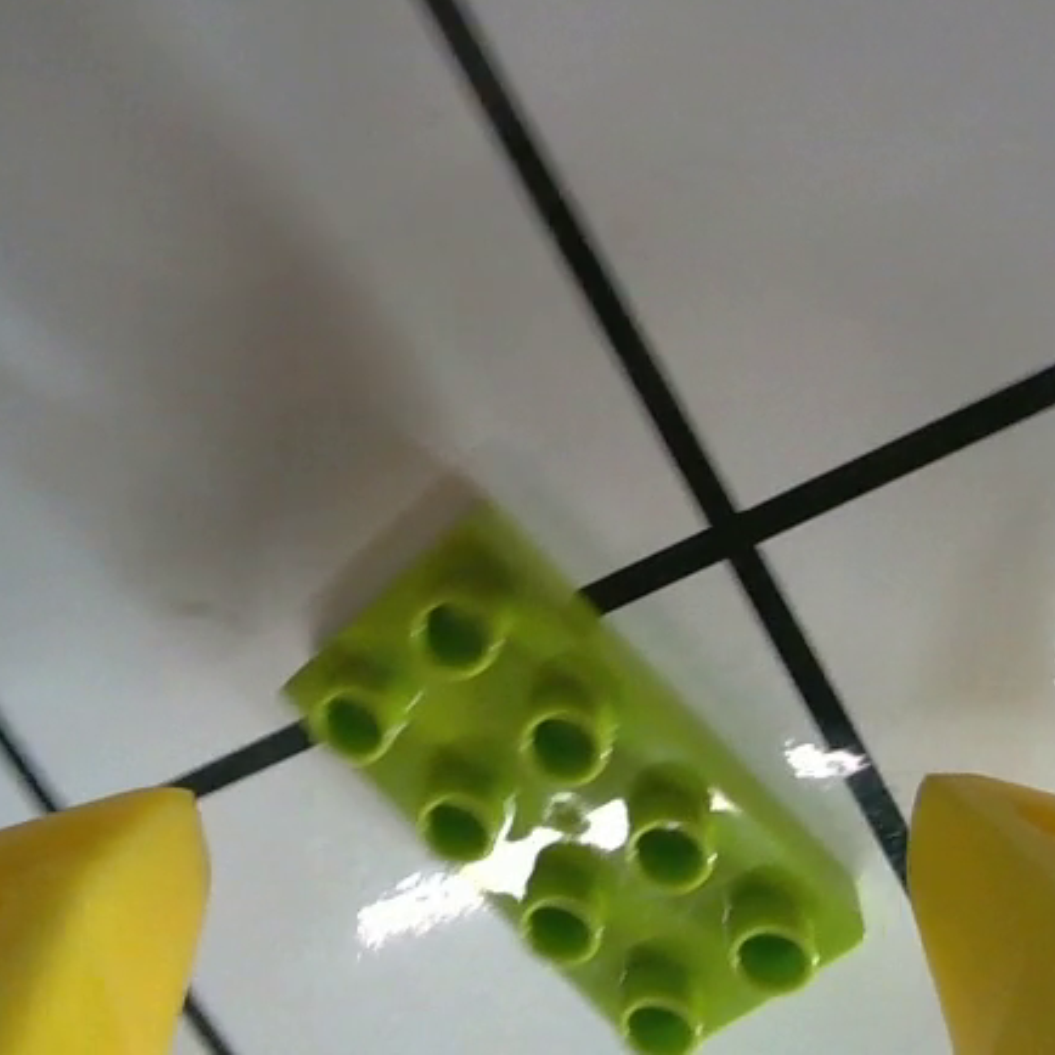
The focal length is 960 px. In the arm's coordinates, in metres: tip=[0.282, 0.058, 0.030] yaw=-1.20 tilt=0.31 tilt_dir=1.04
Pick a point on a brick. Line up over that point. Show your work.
Brick: at (570, 825)
Going straight down, the gripper lands at: (567, 791)
Offset right in the picture ~ -0.001 m
Offset up in the picture ~ -0.007 m
Picture right, in the arm's axes = (cos(yaw), sin(yaw)) = (cos(-1.20), sin(-1.20)) = (0.362, -0.932)
Picture up, in the arm's axes = (-sin(yaw), cos(yaw)) = (0.932, 0.362)
Move = offset right * picture right + offset up * picture up = -0.001 * (0.362, -0.932) + (-0.007) * (0.932, 0.362) = (-0.007, -0.002) m
Target = tip + move = (0.282, 0.058) + (-0.007, -0.002) = (0.275, 0.056) m
Distance to move = sqrt((-0.007)**2 + (-0.002)**2) = 0.007 m
Lined up already (within 0.02 m)? 0.007 < 0.02, so yes
